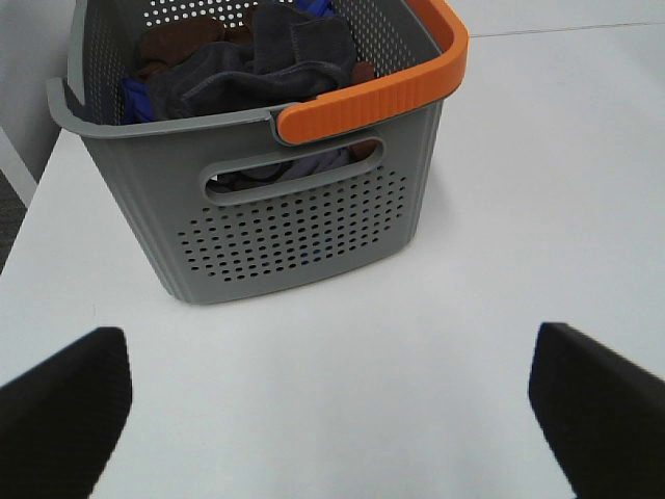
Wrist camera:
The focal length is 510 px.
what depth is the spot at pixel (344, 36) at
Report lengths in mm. 534 mm.
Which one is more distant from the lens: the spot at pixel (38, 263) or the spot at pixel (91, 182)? The spot at pixel (91, 182).
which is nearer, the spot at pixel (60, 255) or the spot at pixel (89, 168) The spot at pixel (60, 255).
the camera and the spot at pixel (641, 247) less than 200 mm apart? Nope.
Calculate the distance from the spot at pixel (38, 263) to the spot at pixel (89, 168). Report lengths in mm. 127 mm.
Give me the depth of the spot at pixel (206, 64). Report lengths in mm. 522 mm.
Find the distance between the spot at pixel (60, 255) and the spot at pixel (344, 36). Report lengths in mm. 349 mm.
